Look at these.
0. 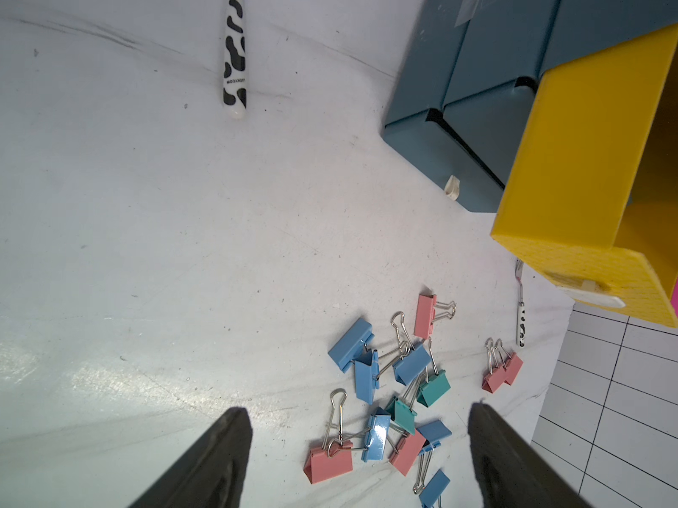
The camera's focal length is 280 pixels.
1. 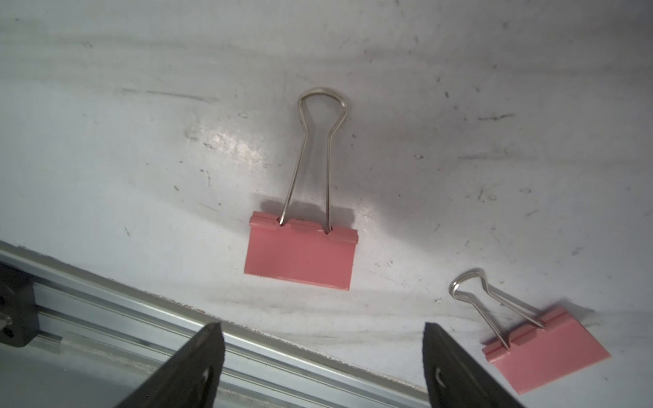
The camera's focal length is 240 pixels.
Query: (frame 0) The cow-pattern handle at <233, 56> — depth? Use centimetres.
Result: Roughly 20.9 cm from the viewpoint.
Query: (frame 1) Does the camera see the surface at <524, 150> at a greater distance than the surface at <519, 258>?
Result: No.
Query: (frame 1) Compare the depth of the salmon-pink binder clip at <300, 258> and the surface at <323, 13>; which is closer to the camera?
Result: The surface at <323, 13> is nearer the lens.
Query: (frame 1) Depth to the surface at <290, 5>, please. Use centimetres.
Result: It's roughly 8.1 cm from the lens.
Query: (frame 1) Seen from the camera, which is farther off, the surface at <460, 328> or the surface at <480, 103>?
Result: The surface at <460, 328> is the more distant one.
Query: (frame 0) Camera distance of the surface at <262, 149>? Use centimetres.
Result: Maybe 23.8 cm.
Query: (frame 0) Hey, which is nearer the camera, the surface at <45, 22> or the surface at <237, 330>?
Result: The surface at <45, 22> is closer to the camera.
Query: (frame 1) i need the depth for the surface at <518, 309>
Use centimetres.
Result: It's 13.3 cm away.
